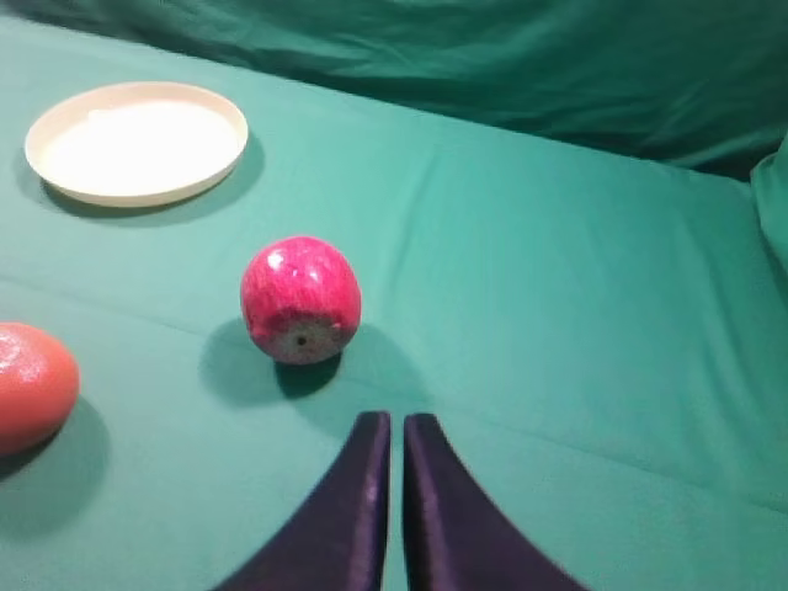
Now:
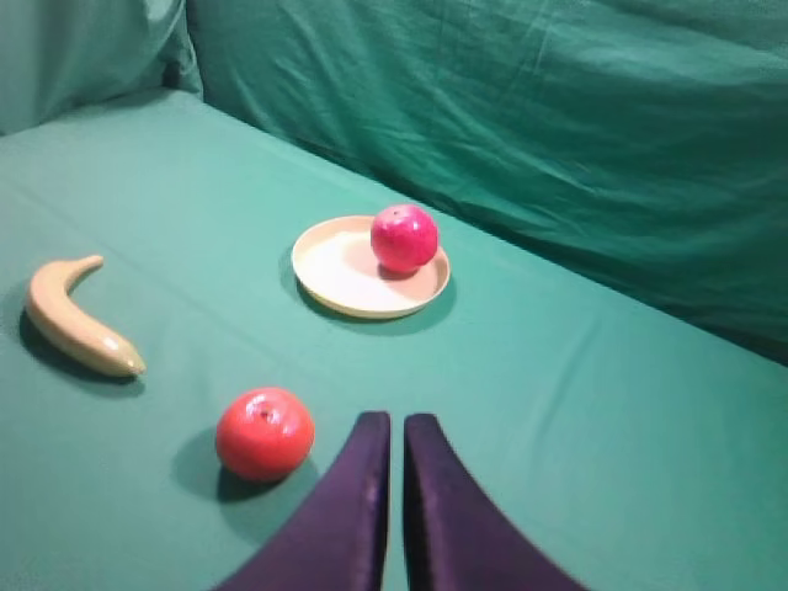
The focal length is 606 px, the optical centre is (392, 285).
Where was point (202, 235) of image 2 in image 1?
out of view
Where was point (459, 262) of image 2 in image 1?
[263, 117]
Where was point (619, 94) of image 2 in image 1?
out of view
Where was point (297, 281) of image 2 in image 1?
[43, 183]
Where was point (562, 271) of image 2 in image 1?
[387, 107]
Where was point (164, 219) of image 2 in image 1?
out of view
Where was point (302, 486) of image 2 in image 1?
[82, 440]
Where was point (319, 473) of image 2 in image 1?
[106, 416]
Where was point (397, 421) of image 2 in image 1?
[207, 323]
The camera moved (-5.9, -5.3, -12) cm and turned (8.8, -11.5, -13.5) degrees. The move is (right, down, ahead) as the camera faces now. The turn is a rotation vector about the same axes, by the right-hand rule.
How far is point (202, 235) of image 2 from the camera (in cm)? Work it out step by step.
In image 1: out of view, so can't triangulate
Estimated depth: about 74.9 cm
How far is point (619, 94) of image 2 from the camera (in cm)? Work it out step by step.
In image 1: out of view, so can't triangulate
Estimated depth: about 67.6 cm
